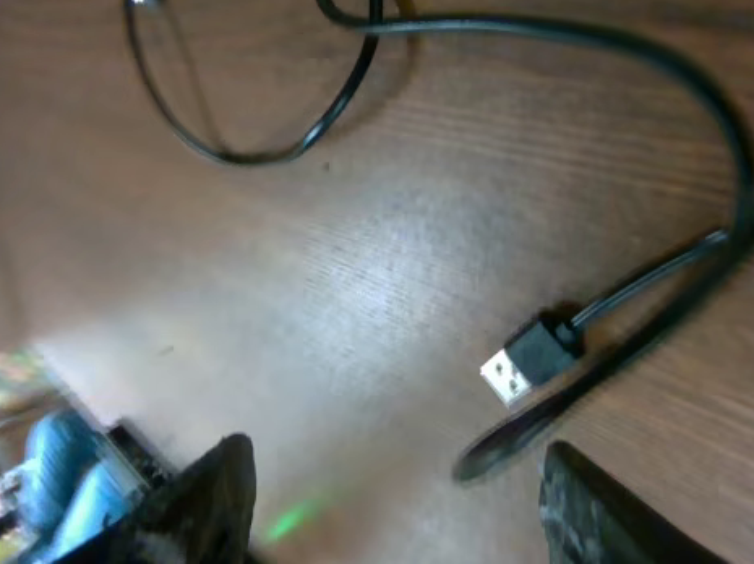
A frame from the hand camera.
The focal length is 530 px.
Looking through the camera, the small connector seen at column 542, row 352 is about 13.0 centimeters away.
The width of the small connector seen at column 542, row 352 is 1.4 centimeters.
